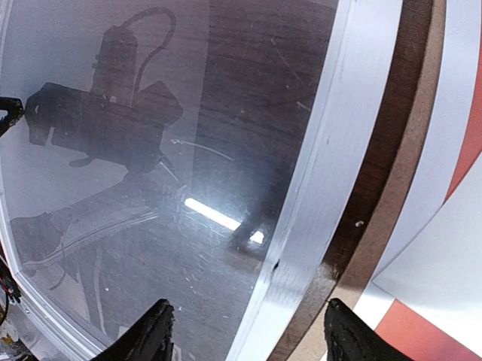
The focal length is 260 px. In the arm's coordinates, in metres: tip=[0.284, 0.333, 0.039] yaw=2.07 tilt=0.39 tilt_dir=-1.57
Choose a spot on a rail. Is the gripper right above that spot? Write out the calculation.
Rail: at (253, 335)
Where the gripper would land: (259, 296)
Error right in the picture ≈ -0.002 m
Error up in the picture ≈ -0.027 m
Picture right, in the arm's axes = (cos(yaw), sin(yaw)) = (cos(2.07), sin(2.07)) = (-0.479, 0.878)
Picture up, in the arm's axes = (-sin(yaw), cos(yaw)) = (-0.878, -0.479)
Move = error right * picture right + error up * picture up = -0.002 * (-0.479, 0.878) + (-0.027) * (-0.878, -0.479) = (0.025, 0.011) m
New position = tip + move = (0.284, 0.333) + (0.025, 0.011) = (0.309, 0.344) m
Length of the move = sqrt(0.025^2 + 0.011^2) = 0.027 m
Lined up (within 0.02 m)? 0.027 >= 0.02, so no
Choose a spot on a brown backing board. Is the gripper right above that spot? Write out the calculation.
Brown backing board: at (391, 203)
Where the gripper would land: (259, 296)
Error right in the picture ≈ 0.050 m
Error up in the picture ≈ 0.043 m
Picture right, in the arm's axes = (cos(yaw), sin(yaw)) = (cos(2.07), sin(2.07)) = (-0.479, 0.878)
Picture up, in the arm's axes = (-sin(yaw), cos(yaw)) = (-0.878, -0.479)
Move = error right * picture right + error up * picture up = 0.050 * (-0.479, 0.878) + 0.043 * (-0.878, -0.479) = (-0.062, 0.023) m
New position = tip + move = (0.284, 0.333) + (-0.062, 0.023) = (0.222, 0.356) m
Length of the move = sqrt((-0.062)^2 + 0.023^2) = 0.066 m
Lined up (within 0.02 m)? 0.066 >= 0.02, so no
